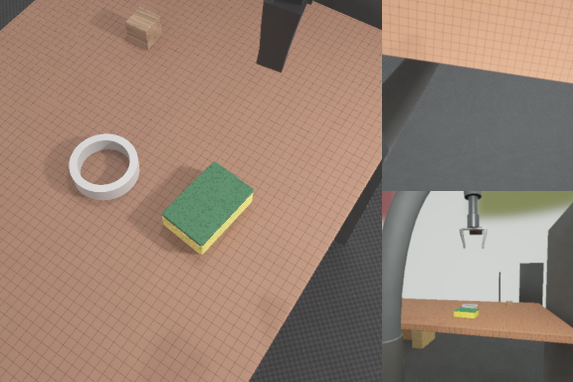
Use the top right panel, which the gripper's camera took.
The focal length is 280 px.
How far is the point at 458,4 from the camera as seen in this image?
409 millimetres

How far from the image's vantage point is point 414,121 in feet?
5.12

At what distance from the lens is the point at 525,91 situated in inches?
55.96

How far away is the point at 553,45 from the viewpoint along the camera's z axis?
1.388ft

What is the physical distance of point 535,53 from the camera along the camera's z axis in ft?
1.42

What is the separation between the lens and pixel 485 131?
1.55 metres

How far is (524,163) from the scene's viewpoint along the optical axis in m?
1.64

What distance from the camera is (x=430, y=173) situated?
1.72 meters
